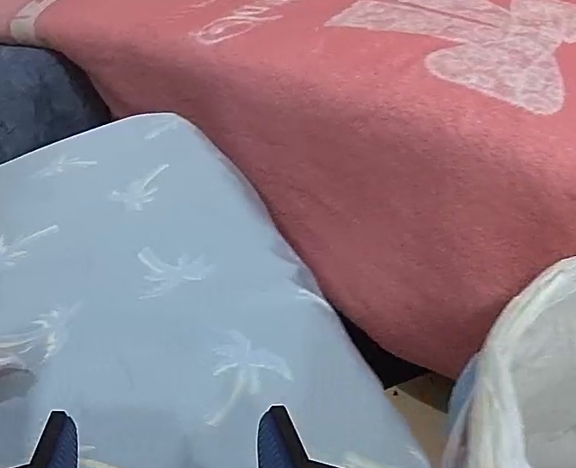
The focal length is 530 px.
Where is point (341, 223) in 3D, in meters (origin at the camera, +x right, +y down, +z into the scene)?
(0.044, -0.009, 0.445)

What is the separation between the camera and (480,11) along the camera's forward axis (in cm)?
45.3

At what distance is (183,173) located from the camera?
37.3 cm

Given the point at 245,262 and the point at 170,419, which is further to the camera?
the point at 245,262

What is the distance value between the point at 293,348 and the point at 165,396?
6.5cm

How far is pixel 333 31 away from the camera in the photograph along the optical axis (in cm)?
41.9

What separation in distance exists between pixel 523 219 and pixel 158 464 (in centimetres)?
25.9

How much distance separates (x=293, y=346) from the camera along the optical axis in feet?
0.836

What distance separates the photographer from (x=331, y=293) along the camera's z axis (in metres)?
0.488

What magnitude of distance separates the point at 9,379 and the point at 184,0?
0.449 m

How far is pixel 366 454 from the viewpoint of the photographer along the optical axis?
21.0 centimetres

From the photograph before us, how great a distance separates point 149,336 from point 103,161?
7.35 inches

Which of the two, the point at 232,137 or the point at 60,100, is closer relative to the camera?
the point at 232,137

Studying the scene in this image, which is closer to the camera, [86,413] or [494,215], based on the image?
[86,413]

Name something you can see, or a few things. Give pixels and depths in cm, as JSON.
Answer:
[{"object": "pink blanket", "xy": [466, 108], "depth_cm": 33.3}]

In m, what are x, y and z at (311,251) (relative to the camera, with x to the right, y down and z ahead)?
(0.022, 0.015, 0.487)

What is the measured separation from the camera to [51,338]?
0.879ft

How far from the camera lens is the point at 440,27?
425 mm
